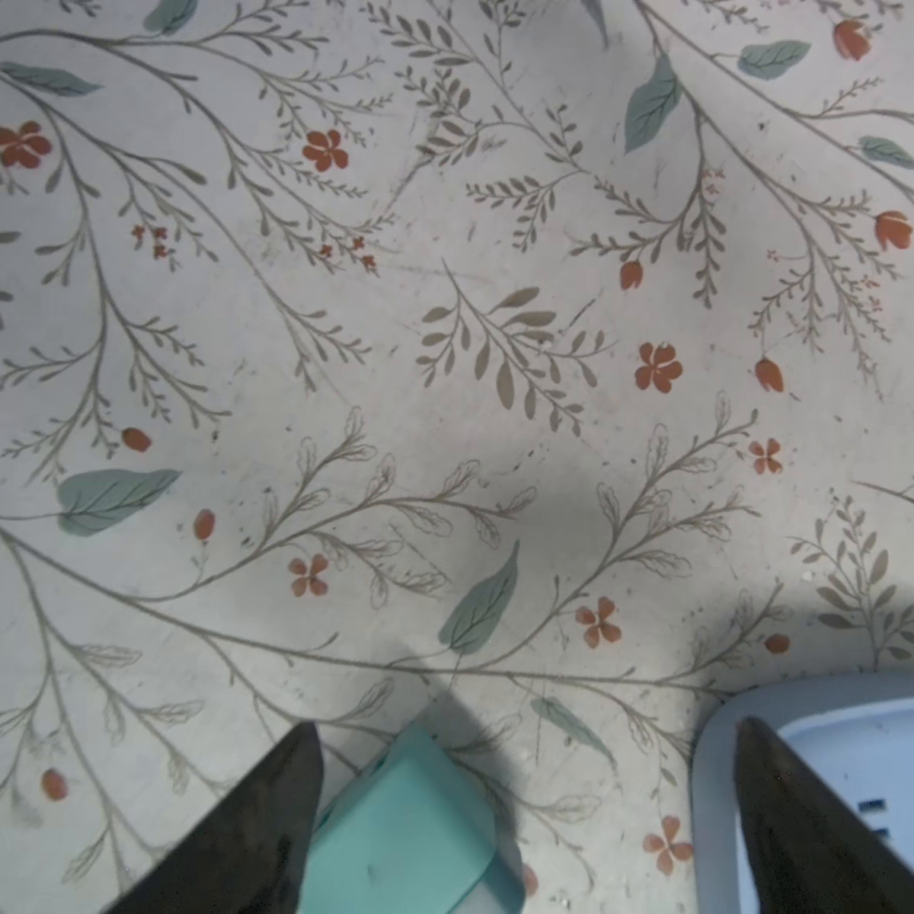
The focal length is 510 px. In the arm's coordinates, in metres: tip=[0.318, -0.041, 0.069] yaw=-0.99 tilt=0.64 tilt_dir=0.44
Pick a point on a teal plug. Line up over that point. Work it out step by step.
Teal plug: at (401, 851)
Spot straight below the gripper: (502, 676)
Gap right in the picture ≈ -0.026 m
Gap up in the picture ≈ -0.032 m
Picture right, in the arm's axes = (cos(yaw), sin(yaw)) = (cos(-0.99), sin(-0.99)) = (0.549, -0.836)
Picture up, in the arm's axes = (-sin(yaw), cos(yaw)) = (0.836, 0.549)
Move = gap right × picture right + gap up × picture up = -0.026 × (0.549, -0.836) + (-0.032) × (0.836, 0.549) = (-0.041, 0.004) m
Goal = tip + move = (0.318, -0.041) + (-0.041, 0.004) = (0.277, -0.037) m
Length of the move = √((-0.041)² + 0.004²) = 0.041 m
Lined up before moving (within 0.02 m)? 0.041 ≥ 0.02, so no
